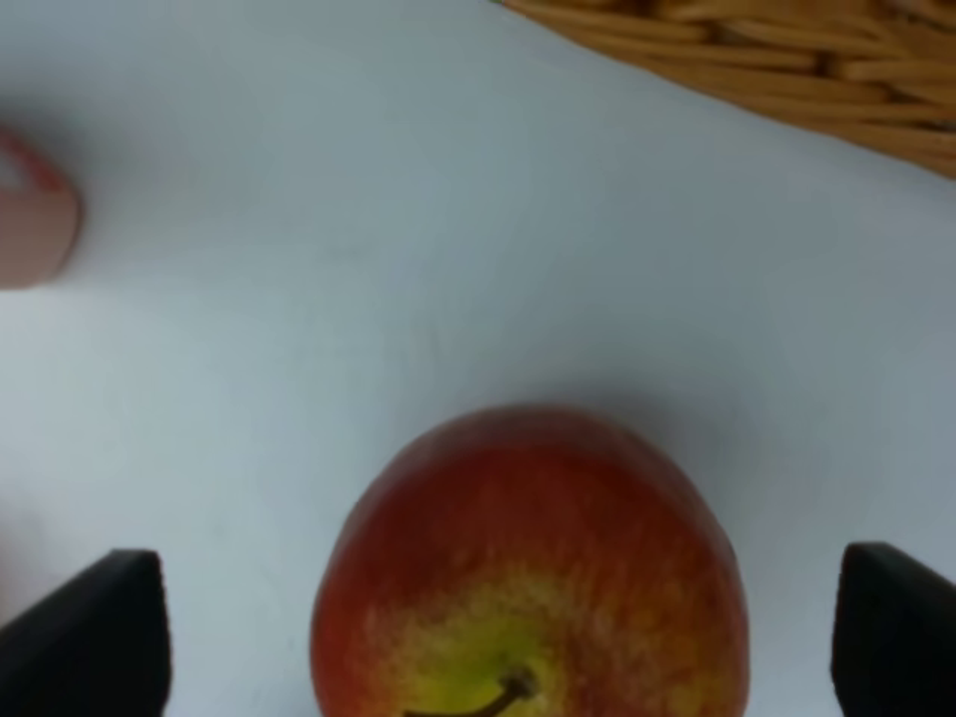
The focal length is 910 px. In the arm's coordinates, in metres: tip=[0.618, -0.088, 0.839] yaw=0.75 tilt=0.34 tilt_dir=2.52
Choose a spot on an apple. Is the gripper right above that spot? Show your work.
Apple: at (532, 566)
Going straight down, the gripper lands at: (502, 533)
Gap right in the picture: about 0.005 m
Gap up in the picture: about -0.005 m
Picture right, in the arm's axes = (cos(yaw), sin(yaw)) = (cos(0.75), sin(0.75)) = (0.732, 0.682)
Picture up, in the arm's axes = (-sin(yaw), cos(yaw)) = (-0.682, 0.732)
Move = gap right * picture right + gap up * picture up = 0.005 * (0.732, 0.682) + (-0.005) * (-0.682, 0.732) = (0.007, 0.000) m
Target = tip + move = (0.618, -0.088) + (0.007, 0.000) = (0.625, -0.088) m
Length of the move = sqrt(0.007^2 + 0.000^2) = 0.007 m
Lined up (within 0.02 m)? 0.007 < 0.02, so yes
